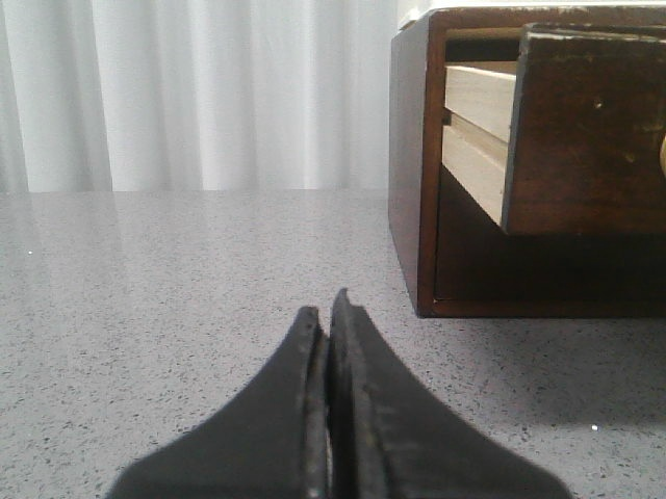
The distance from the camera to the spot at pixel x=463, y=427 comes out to 6.9 cm.
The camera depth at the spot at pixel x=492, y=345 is 33.4 cm.
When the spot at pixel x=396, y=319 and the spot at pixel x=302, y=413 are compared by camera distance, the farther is the spot at pixel x=396, y=319.
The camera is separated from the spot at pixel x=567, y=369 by 30.7 cm.
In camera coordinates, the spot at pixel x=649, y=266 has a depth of 35.5 cm.
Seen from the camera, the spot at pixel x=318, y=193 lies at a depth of 77.5 cm.
